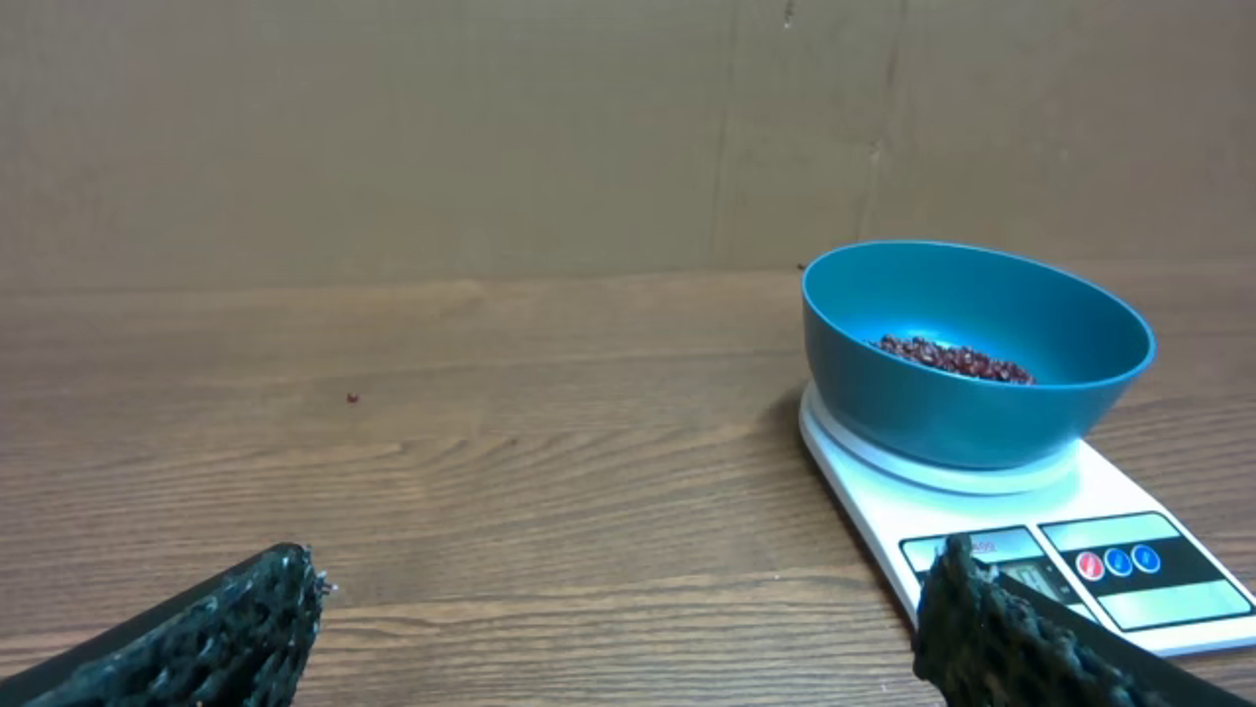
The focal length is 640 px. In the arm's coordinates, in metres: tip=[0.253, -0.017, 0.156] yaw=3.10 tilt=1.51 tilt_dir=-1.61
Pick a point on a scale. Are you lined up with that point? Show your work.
Scale: at (1062, 521)
Where the gripper would land if it went straight down: below the image
Offset right in the image ≈ 0.213 m
Offset up in the image ≈ 0.161 m
Image right, in the arm's axes = (cos(yaw), sin(yaw)) = (cos(3.10), sin(3.10)) = (-0.999, 0.042)
Image up, in the arm's axes = (-sin(yaw), cos(yaw)) = (-0.042, -0.999)
Move = offset right * image right + offset up * image up = 0.213 * (-0.999, 0.042) + 0.161 * (-0.042, -0.999) = (-0.220, -0.152) m
Goal = tip + move = (0.253, -0.017) + (-0.220, -0.152) = (0.033, -0.169) m
Length of the move = sqrt((-0.220)^2 + (-0.152)^2) = 0.267 m
Lined up (within 0.02 m)? 0.267 >= 0.02, so no
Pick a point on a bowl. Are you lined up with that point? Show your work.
Bowl: at (962, 295)
Where the gripper would land if it went straight down: below the image
Offset right in the image ≈ 0.212 m
Offset up in the image ≈ 0.302 m
Image right, in the arm's axes = (cos(yaw), sin(yaw)) = (cos(3.10), sin(3.10)) = (-0.999, 0.042)
Image up, in the arm's axes = (-sin(yaw), cos(yaw)) = (-0.042, -0.999)
Move = offset right * image right + offset up * image up = 0.212 * (-0.999, 0.042) + 0.302 * (-0.042, -0.999) = (-0.224, -0.293) m
Goal = tip + move = (0.253, -0.017) + (-0.224, -0.293) = (0.029, -0.310) m
Length of the move = sqrt((-0.224)^2 + (-0.293)^2) = 0.369 m
Lined up (within 0.02 m)? 0.369 >= 0.02, so no
